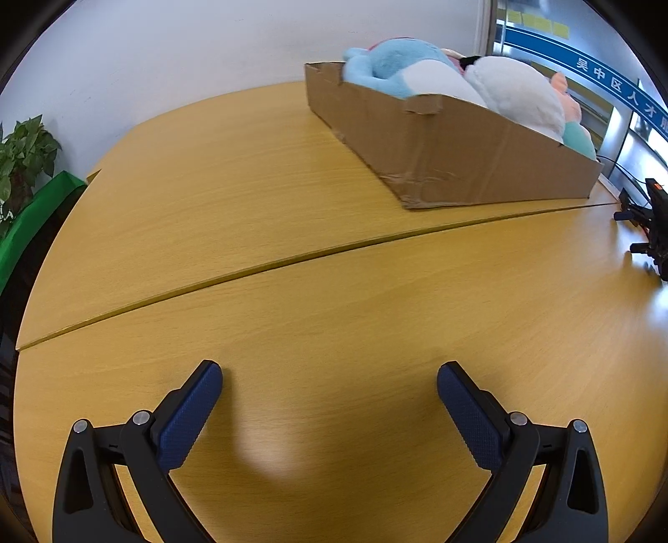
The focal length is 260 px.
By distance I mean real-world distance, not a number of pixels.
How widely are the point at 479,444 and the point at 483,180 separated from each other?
0.638 ft

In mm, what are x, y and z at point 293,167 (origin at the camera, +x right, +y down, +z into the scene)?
(-35, -113, 223)

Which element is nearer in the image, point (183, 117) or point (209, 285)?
point (209, 285)

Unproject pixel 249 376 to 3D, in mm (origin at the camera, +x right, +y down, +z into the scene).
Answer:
(-38, 42, 112)

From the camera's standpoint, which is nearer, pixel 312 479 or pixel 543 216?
pixel 312 479

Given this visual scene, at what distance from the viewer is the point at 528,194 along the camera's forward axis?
0.20m

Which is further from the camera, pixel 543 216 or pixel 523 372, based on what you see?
pixel 543 216

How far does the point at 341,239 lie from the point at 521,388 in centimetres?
14.3

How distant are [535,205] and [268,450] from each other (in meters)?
0.33

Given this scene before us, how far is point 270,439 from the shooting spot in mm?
95

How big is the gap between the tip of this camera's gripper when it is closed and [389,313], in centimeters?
3.8

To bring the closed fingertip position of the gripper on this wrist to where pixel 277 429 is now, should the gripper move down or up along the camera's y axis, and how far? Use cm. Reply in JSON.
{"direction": "down", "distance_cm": 2.7}

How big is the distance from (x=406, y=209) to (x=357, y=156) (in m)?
0.10

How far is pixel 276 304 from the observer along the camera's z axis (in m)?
0.14

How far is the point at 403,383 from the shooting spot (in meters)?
0.11

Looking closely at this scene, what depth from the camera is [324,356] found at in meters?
0.12

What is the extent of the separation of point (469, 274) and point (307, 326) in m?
0.11

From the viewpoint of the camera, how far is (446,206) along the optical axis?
0.19 meters

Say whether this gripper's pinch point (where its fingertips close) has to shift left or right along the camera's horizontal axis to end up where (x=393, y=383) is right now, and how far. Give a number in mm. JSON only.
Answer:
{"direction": "right", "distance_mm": 30}

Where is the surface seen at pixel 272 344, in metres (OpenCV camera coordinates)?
(-0.028, 0.028, 0.122)

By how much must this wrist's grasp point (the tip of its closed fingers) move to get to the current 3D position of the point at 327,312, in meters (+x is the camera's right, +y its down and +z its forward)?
(-0.001, -0.022, 0.003)

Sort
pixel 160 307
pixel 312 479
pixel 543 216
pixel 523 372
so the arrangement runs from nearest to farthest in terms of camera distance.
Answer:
pixel 312 479
pixel 523 372
pixel 160 307
pixel 543 216

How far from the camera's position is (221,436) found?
0.307ft

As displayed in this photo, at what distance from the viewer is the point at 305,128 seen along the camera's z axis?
0.29m

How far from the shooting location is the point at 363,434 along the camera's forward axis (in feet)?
0.32

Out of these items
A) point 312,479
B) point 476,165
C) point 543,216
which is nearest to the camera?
point 312,479

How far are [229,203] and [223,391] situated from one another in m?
0.15
